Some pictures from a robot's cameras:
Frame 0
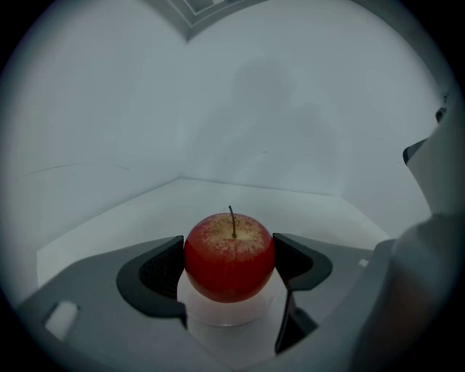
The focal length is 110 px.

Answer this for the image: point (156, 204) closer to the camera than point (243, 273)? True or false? False.
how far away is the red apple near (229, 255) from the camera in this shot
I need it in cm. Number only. 6.9
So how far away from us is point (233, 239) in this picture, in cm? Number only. 7.9
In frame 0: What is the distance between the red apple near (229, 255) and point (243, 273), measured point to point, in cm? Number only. 1.7
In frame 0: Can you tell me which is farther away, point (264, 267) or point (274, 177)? point (274, 177)
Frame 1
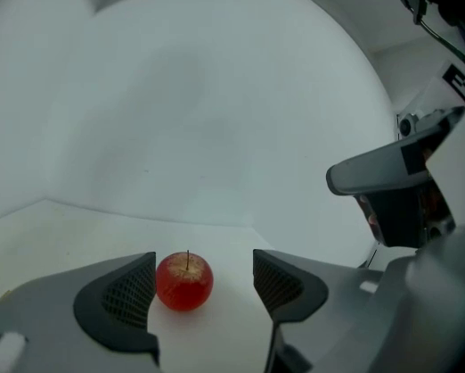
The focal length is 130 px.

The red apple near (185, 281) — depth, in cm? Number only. 12.1
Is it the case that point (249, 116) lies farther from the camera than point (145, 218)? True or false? True.
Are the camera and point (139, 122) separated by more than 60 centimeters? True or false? False.
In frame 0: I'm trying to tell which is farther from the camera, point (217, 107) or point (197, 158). point (197, 158)
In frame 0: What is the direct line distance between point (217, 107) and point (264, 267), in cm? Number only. 52.6
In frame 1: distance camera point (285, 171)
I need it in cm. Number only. 53.0
